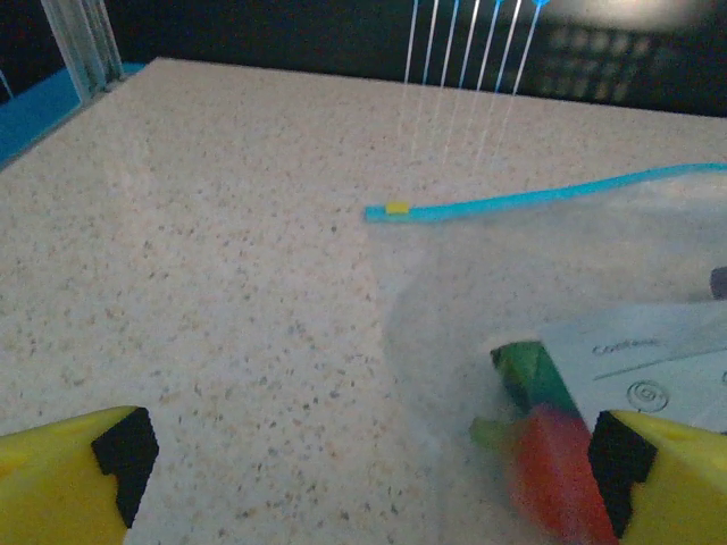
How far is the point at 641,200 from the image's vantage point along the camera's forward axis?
1.012ft

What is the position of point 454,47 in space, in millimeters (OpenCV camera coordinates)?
(88, -217, 425)

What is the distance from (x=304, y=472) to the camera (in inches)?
6.23

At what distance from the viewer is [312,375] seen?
18.8 centimetres

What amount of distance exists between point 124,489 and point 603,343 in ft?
0.43

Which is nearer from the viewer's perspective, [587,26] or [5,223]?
[5,223]

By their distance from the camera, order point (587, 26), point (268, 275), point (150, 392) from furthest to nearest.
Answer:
1. point (587, 26)
2. point (268, 275)
3. point (150, 392)

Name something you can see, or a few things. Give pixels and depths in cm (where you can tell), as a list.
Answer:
- bag (453, 295): 22.8 cm
- zipper (534, 199): 29.9 cm
- red chili (556, 471)

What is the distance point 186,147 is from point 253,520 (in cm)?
26.3

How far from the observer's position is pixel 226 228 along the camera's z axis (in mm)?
255

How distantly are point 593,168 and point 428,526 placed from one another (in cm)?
29.5

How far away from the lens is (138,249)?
0.24 m

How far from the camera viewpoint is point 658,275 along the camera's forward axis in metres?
0.25

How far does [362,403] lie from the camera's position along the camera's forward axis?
0.18 metres

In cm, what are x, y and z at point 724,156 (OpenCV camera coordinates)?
(30.3, -9.7, 36.8)

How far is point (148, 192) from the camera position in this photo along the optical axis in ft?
0.91

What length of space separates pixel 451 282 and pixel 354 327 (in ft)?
0.20

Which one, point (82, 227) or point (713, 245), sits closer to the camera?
point (82, 227)
